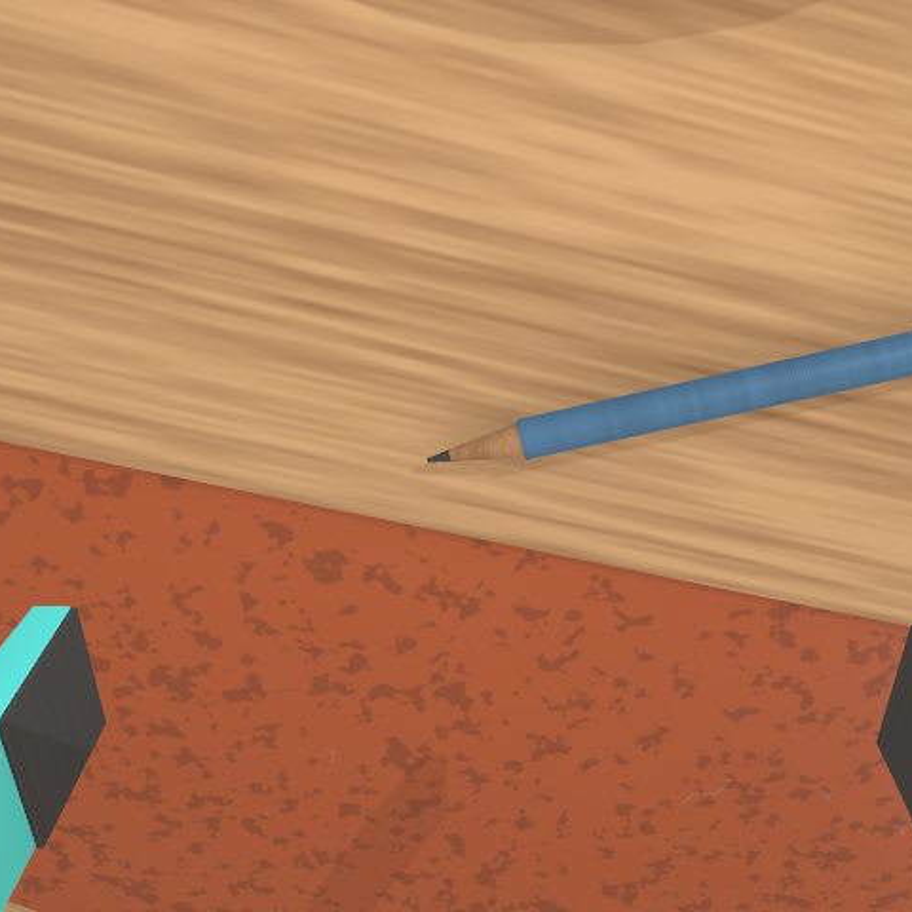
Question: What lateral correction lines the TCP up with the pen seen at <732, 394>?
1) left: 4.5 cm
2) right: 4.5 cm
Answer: 2

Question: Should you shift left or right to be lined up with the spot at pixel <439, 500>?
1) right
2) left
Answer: 2

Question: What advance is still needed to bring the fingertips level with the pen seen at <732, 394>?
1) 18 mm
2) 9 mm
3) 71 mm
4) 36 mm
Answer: 3

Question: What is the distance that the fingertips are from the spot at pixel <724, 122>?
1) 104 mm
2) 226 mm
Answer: 1

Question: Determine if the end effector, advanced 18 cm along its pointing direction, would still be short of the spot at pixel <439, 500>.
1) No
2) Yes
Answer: 1

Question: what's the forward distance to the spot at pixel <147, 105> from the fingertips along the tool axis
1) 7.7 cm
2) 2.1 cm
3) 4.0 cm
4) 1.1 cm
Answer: 1

